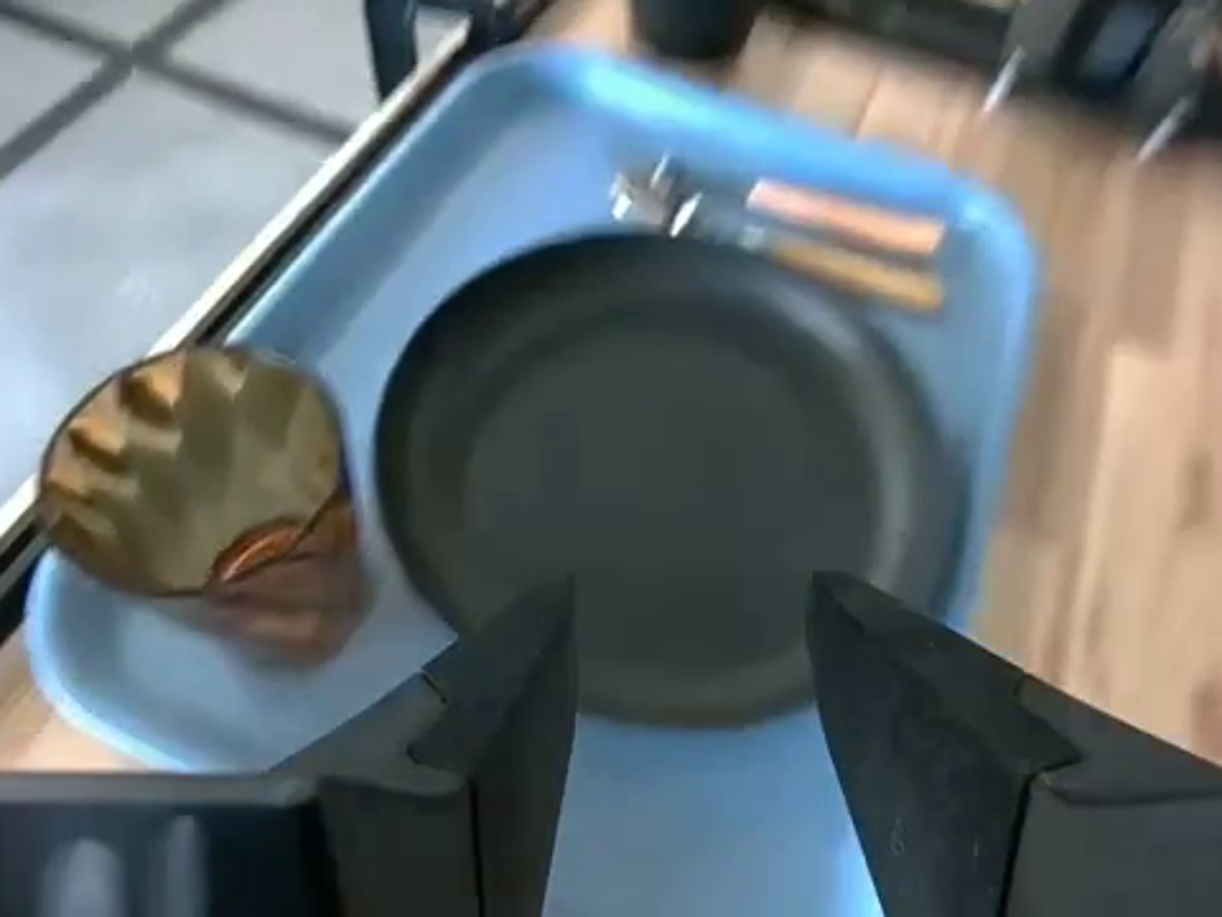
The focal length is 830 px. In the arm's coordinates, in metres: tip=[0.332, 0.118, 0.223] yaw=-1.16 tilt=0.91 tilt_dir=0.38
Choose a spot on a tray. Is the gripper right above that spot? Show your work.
Tray: at (487, 187)
Spot straight below the gripper: (628, 846)
Offset right in the image ~ -0.084 m
Offset up in the image ~ 0.348 m
Image right, in the arm's axes = (cos(yaw), sin(yaw)) = (cos(-1.16), sin(-1.16)) = (0.399, -0.917)
Image up, in the arm's axes = (-sin(yaw), cos(yaw)) = (0.917, 0.399)
Move = offset right * image right + offset up * image up = -0.084 * (0.399, -0.917) + 0.348 * (0.917, 0.399) = (0.286, 0.216) m
Goal = tip + move = (0.332, 0.118) + (0.286, 0.216) = (0.618, 0.334) m
Length of the move = sqrt(0.286**2 + 0.216**2) = 0.358 m
Lined up (within 0.02 m)? 0.358 >= 0.02, so no
